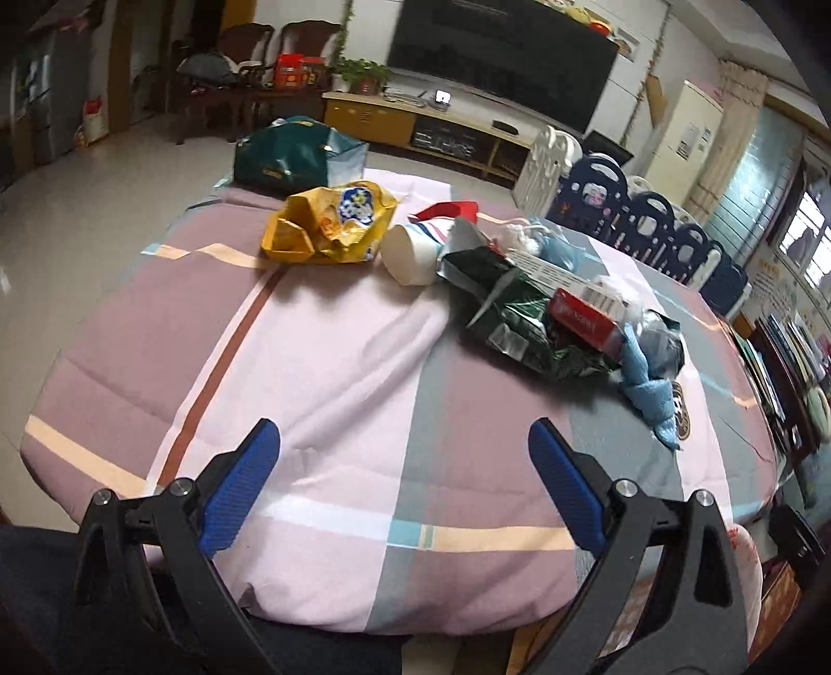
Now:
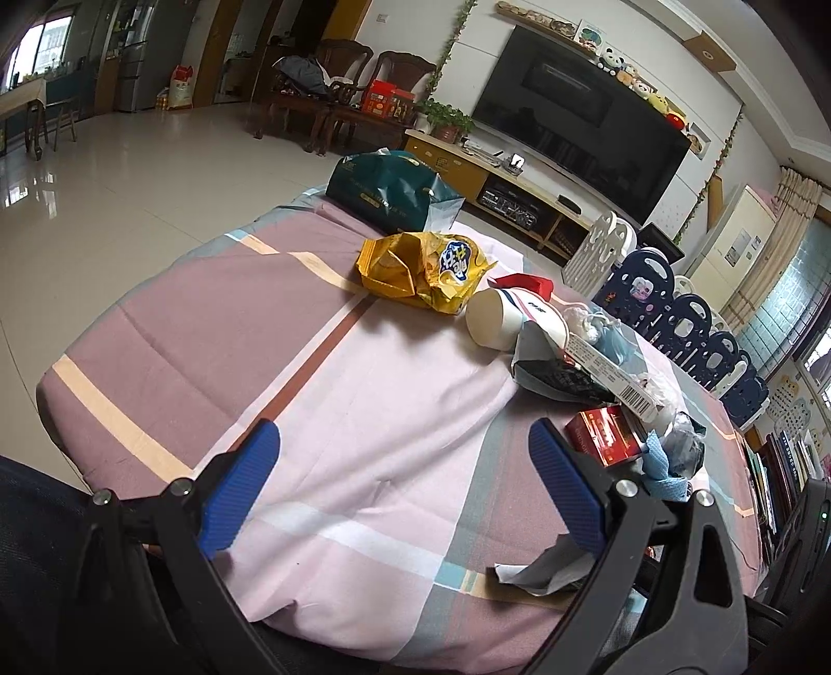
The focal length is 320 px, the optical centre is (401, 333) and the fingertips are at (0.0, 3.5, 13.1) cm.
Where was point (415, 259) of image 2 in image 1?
[309, 218]
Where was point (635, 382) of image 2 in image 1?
[593, 283]
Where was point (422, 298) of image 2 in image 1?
[325, 255]
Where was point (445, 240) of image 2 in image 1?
[340, 190]
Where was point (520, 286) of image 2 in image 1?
[441, 215]
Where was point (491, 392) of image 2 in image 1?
[416, 329]
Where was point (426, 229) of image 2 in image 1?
[324, 185]
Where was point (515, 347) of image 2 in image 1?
[441, 277]
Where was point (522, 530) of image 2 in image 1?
[478, 472]
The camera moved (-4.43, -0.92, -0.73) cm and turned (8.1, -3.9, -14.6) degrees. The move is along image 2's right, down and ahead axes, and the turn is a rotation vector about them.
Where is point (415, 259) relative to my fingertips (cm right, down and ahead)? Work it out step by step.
In image 1: (309, 218)
Lens distortion: too large to triangulate
Estimated depth: about 24.1 cm
Right of the camera = (x - centre x) * depth / focal length = (415 - 401) * 24.1 / 320 = 1.1 cm
Down from the camera = (y - centre y) * depth / focal length = (259 - 333) * 24.1 / 320 = -5.6 cm
From the fingertips = (right, down, depth) - fingertips = (1.1, -5.6, 24.1) - (0.0, 3.5, 13.1) = (1.1, -9.1, 11.0) cm
Is that point where the fingertips would close? no
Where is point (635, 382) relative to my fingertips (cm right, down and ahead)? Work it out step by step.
In image 1: (593, 283)
Lens distortion: too large to triangulate
Estimated depth: about 23.9 cm
Right of the camera: about 22.1 cm
Down from the camera: about 4.6 cm
From the fingertips = (right, down, depth) - fingertips = (22.1, 4.6, 23.9) - (0.0, 3.5, 13.1) = (22.1, 1.1, 10.8) cm
Is that point where the fingertips would close? no
